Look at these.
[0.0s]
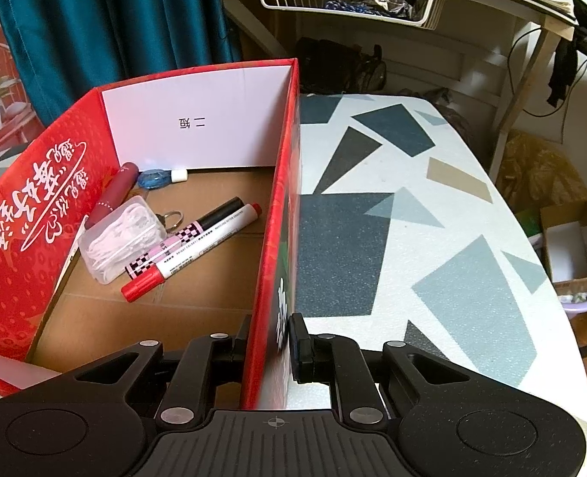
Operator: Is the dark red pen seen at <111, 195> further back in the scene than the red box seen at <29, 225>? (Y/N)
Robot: Y
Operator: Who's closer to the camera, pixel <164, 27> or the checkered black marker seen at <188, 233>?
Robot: the checkered black marker seen at <188, 233>
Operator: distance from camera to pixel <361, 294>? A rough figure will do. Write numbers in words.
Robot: two hundred forty-seven millimetres
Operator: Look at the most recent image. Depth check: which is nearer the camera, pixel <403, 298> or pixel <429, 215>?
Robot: pixel <403, 298>
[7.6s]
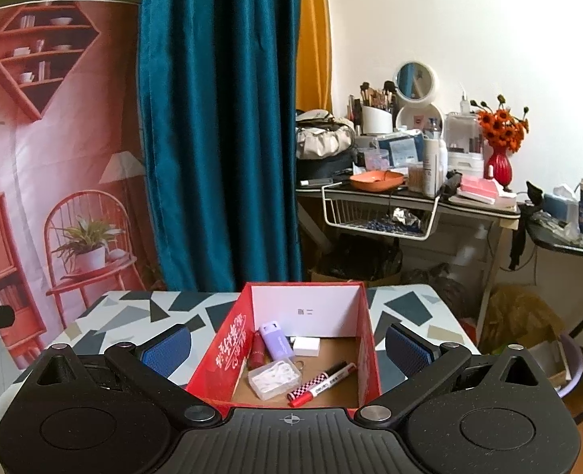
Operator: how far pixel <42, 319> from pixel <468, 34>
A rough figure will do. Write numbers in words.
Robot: two thousand ninety-five millimetres
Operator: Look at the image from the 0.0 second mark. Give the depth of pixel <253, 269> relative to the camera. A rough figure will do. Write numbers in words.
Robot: two hundred fifty-eight millimetres
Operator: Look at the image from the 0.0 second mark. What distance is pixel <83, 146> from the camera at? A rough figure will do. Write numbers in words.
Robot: two hundred sixty-six millimetres
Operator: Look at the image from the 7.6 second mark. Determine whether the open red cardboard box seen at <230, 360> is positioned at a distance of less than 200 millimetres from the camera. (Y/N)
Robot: N
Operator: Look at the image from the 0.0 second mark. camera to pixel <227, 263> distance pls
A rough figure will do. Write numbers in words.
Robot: two hundred sixty-three millimetres
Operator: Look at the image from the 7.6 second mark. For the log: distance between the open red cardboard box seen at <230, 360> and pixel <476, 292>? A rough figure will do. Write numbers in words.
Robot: one thousand two hundred thirty-nine millimetres
